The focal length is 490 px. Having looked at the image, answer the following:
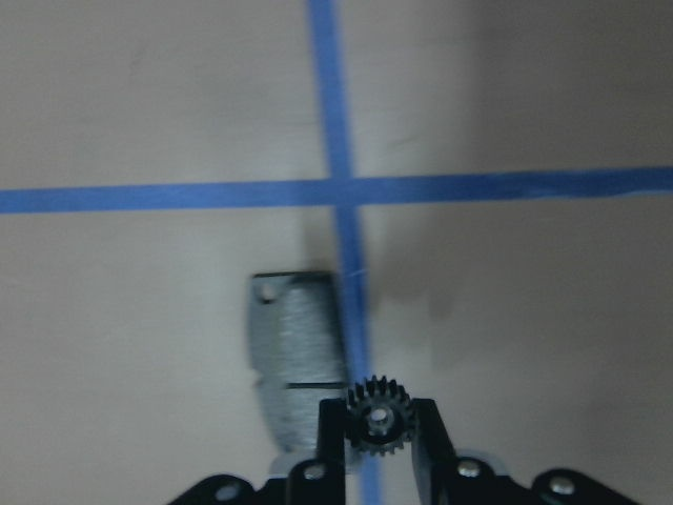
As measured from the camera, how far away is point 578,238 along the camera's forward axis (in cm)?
17.5

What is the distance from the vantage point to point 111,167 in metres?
0.191

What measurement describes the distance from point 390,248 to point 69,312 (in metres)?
0.143

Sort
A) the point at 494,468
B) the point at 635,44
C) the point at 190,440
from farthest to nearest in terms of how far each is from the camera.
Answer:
the point at 190,440 → the point at 635,44 → the point at 494,468

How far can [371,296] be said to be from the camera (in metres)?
0.192

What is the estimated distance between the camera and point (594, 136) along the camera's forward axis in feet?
0.539

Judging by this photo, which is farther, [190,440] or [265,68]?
[190,440]

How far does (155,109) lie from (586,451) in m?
0.218

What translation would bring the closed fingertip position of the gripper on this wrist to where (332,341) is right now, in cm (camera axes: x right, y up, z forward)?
(-1.5, 2.4, 2.9)

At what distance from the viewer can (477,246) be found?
181 millimetres

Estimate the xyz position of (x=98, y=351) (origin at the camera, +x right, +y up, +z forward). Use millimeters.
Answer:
(-107, -43, 217)

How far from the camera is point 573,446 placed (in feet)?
0.654

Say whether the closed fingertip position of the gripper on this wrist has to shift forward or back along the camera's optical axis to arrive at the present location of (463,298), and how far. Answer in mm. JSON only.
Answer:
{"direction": "forward", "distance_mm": 27}

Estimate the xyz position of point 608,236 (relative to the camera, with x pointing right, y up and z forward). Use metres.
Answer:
(0.096, 0.007, 0.173)

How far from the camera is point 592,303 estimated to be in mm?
181

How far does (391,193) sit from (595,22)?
0.084 meters

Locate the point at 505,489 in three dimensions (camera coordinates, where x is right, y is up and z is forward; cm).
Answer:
(3.5, -5.0, 10.4)

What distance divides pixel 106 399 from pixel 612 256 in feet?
0.726

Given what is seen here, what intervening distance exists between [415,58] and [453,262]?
74 millimetres

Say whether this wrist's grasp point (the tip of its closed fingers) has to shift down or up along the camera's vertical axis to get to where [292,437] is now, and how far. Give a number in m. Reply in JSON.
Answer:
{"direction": "down", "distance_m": 0.021}

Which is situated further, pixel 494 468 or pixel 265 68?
pixel 265 68

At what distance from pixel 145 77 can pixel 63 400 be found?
0.154 m

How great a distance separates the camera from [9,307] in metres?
0.217

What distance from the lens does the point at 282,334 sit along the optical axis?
0.193m

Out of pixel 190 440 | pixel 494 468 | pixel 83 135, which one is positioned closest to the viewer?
pixel 494 468

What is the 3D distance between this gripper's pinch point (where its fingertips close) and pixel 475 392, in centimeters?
5.7
